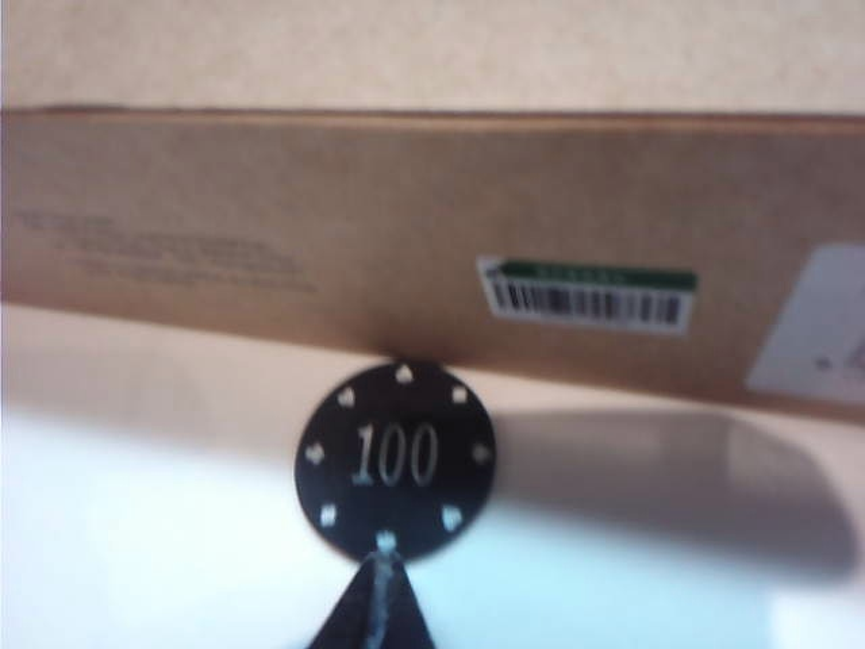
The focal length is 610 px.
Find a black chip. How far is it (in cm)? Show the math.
Location: (395, 463)
Edge pixels: (323, 535), (468, 390)
Size in pixels = sqrt((468 - 323)^2 + (535 - 390)^2) = 205 px
Actual size: about 3.8 cm
Distance from the camera = focal length * actual size / size in pixels = 610 * 3.8 / 205 = 11.3 cm
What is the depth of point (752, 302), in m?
0.078
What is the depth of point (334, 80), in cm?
7.0
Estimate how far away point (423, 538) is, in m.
0.109
